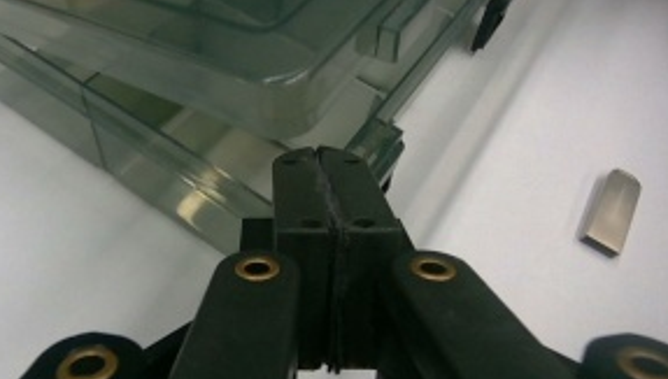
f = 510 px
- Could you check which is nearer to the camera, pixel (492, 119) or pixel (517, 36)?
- Pixel (492, 119)
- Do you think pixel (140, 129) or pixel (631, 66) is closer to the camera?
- Pixel (140, 129)
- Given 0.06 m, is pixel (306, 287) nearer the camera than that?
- No
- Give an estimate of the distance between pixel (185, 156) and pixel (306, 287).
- Roughly 0.051 m
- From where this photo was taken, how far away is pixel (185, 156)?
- Roughly 0.116 m
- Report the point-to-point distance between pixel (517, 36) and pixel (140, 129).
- Roughly 0.190 m
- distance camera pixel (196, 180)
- Roughly 0.117 m
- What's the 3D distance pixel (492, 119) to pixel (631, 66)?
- Roughly 0.087 m
